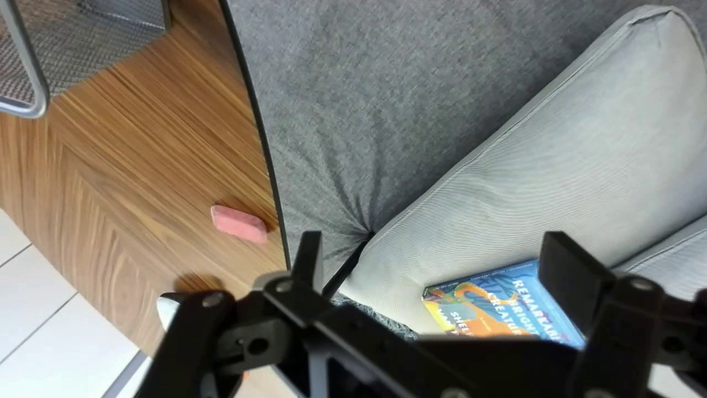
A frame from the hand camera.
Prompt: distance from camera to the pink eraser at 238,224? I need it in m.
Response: Depth: 0.341 meters.

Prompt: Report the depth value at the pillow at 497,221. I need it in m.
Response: It's about 0.634 meters away.

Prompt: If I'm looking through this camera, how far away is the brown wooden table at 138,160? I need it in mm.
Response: The brown wooden table at 138,160 sits about 349 millimeters away.

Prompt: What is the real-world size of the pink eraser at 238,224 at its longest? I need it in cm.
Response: 5.3 centimeters.

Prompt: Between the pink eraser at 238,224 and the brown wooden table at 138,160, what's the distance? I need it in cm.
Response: Straight line: 10.3 centimeters.

